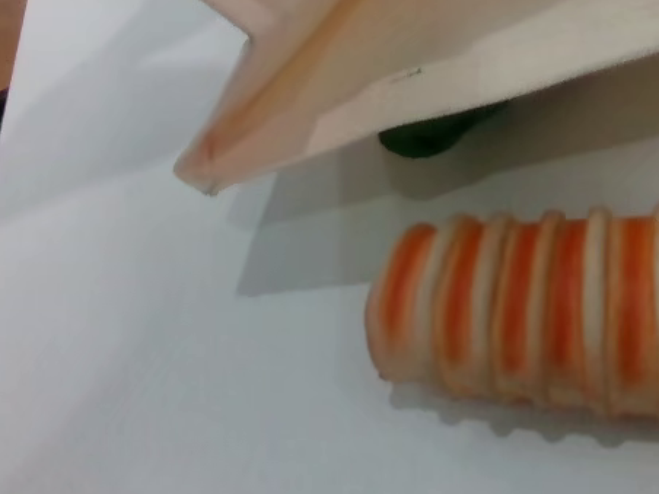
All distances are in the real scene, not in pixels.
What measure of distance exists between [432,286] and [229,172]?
0.356 feet

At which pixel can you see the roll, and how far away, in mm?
[613, 314], 225 mm

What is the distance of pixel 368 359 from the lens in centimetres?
30.2

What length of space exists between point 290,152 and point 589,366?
14.2 cm

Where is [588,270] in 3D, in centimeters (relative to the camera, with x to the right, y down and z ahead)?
(6.8, 0.6, 23.0)

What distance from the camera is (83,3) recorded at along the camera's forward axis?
1.823ft

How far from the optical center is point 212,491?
292 mm

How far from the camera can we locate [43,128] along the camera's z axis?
0.474 meters

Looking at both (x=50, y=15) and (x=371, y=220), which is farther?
(x=50, y=15)

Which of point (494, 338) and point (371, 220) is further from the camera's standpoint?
point (371, 220)

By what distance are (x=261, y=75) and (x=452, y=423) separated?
0.155 meters

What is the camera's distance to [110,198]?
414 mm

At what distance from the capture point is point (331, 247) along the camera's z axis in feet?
1.122

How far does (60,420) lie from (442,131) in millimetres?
178

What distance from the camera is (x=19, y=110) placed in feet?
1.622

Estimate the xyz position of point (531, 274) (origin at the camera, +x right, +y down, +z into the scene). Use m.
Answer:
(0.055, 0.008, 0.238)

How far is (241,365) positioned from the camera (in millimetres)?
322

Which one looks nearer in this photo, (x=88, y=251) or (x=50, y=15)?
(x=88, y=251)
